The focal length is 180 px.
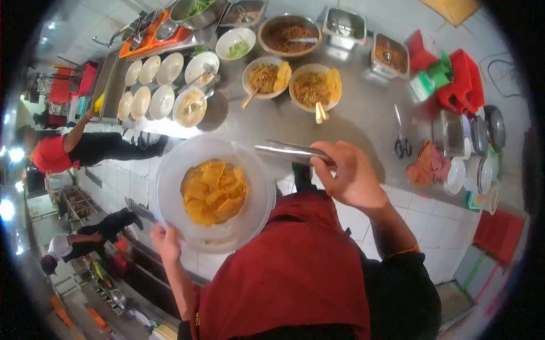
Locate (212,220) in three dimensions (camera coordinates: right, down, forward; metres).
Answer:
(-0.191, 0.171, 0.559)

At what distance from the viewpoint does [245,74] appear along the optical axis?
0.537 metres

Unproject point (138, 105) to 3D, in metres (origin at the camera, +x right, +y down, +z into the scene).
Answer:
(-0.659, -0.332, 0.655)

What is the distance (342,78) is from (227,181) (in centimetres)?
55.4

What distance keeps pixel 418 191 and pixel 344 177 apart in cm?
55.0

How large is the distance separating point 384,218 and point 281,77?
1.583 ft

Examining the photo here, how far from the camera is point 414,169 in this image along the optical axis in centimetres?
50.0

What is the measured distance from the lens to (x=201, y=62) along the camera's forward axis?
576mm

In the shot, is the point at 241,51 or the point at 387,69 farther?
the point at 241,51

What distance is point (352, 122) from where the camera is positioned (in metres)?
0.554

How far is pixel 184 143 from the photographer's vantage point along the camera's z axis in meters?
0.518

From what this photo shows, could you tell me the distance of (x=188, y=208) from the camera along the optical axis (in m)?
0.522

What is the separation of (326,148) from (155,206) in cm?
39.2

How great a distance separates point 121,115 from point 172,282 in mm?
928

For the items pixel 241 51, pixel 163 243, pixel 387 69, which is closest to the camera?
pixel 163 243

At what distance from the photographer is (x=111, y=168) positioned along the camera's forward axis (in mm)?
1894

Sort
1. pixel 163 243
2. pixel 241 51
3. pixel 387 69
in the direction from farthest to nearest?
pixel 241 51 → pixel 387 69 → pixel 163 243

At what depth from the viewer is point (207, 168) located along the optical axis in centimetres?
58.7

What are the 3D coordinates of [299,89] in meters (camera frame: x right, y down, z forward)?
(0.099, -0.265, 0.518)

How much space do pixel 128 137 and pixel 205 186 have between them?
6.728 ft

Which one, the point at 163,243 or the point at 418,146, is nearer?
the point at 163,243

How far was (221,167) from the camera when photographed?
60.2 cm
